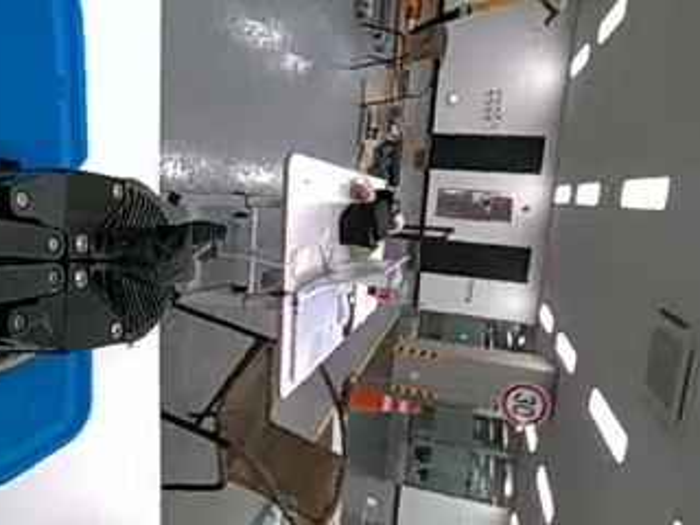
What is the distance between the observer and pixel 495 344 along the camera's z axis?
9.339 meters

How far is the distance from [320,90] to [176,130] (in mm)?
1771

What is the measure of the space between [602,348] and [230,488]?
14.626ft

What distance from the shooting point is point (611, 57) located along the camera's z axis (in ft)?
20.155

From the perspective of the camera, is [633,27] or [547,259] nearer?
[633,27]

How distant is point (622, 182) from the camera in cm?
529.3

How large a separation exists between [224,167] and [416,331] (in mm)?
7775

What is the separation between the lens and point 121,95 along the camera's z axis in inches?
18.15

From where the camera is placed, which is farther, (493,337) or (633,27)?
(493,337)

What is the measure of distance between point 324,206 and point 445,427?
9103 mm

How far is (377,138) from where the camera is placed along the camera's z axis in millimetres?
4985

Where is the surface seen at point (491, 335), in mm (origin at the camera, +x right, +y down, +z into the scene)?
(2719, 1426, 9349)

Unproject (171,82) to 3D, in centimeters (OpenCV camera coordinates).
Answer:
(-69.9, -70.7, 180.5)

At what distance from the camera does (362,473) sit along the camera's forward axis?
279.93 inches

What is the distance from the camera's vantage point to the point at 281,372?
1.144m

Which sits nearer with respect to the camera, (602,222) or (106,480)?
(106,480)

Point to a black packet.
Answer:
(191, 237)

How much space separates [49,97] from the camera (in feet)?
0.999
